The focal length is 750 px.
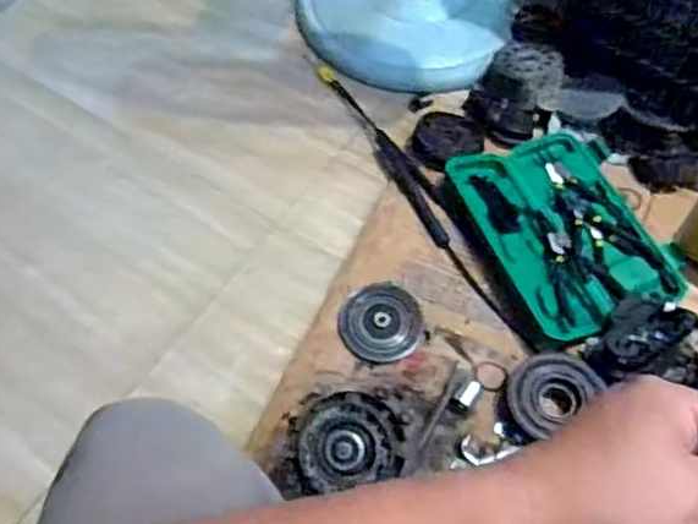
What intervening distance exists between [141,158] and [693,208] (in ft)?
2.605

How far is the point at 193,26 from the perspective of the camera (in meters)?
1.272

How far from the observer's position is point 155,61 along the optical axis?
1.233 metres

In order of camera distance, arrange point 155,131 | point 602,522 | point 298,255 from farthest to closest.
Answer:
point 155,131, point 298,255, point 602,522

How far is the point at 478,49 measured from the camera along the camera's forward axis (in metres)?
1.209

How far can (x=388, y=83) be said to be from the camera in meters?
1.180

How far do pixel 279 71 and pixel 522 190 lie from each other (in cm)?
44.5

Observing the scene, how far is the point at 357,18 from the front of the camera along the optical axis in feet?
4.015

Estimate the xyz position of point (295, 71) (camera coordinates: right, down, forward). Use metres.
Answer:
(-0.088, -0.309, 1.212)

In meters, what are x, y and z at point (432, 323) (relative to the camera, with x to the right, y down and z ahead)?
(0.106, 0.079, 0.965)

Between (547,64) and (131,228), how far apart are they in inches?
25.82

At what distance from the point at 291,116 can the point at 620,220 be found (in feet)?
1.658

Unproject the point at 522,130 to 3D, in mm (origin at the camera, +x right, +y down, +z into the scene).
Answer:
(253, -192, 1111)

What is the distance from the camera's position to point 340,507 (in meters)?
0.323

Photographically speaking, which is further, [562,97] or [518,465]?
[562,97]

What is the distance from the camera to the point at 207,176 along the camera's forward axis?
111.8cm

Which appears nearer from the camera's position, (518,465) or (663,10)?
(518,465)

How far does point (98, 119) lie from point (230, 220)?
30.3 centimetres

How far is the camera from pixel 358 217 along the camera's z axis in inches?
41.24

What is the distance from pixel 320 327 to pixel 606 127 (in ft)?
1.657

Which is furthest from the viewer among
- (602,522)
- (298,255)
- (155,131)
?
(155,131)

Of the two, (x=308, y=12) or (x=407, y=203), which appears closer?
(x=407, y=203)

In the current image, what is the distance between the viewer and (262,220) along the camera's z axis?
1.057 meters
